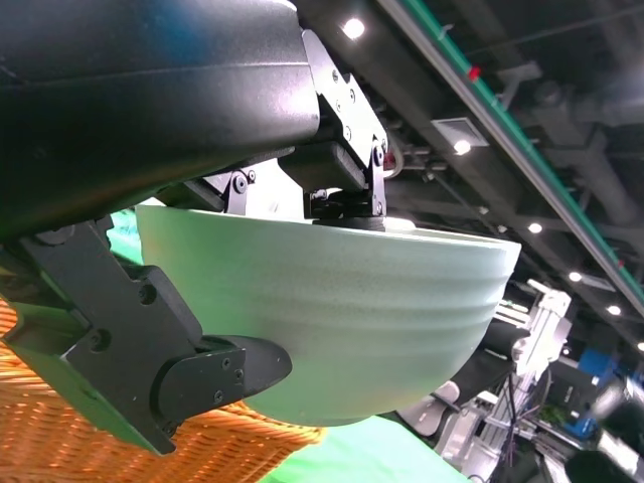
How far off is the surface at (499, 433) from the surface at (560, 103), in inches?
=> ~102.5 inches
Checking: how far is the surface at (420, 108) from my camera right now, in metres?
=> ~3.913 metres
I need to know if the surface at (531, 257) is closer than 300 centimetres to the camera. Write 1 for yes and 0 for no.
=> 0
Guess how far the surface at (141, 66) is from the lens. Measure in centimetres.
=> ~7.1 centimetres
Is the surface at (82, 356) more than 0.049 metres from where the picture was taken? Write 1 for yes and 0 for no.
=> 1
